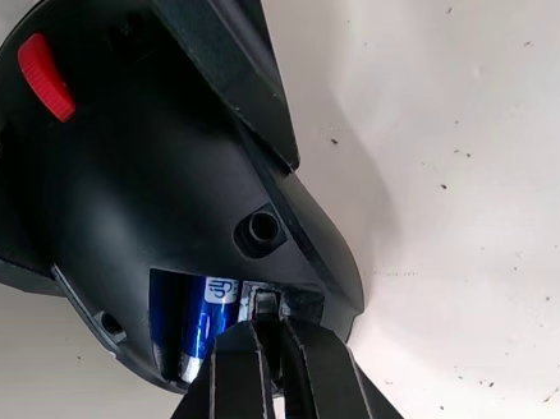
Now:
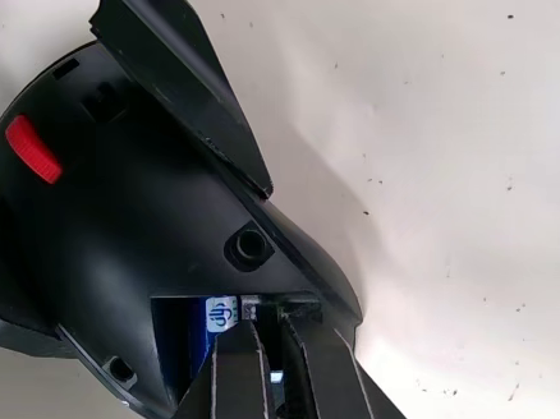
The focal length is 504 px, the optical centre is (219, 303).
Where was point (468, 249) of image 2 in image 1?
[546, 244]
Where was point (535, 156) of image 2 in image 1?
out of view
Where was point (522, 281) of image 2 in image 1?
out of view
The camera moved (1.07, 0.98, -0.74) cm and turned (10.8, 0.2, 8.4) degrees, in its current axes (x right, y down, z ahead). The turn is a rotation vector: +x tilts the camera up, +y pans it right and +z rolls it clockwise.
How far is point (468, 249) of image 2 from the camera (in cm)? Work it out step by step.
In image 1: (546, 244)
Lens distortion: small
Without the rotation = (546, 244) rotated by (-10.8, -0.2, -8.4) degrees = (534, 293)
Shift in x = 534 - 468 = 66 px
Pixels from centre = 534 - 219 = 315 px
Depth = (focal length * move right - pixels from centre * move ahead) / shift = (504 * 1.07 - 315 * (-0.74)) / 66 = (539.28 - (-233.1)) / 66 = 772.38 / 66 = 11.7 cm
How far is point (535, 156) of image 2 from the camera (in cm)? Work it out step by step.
In image 1: out of view, so can't triangulate
Estimated depth ≈ 10.8 cm
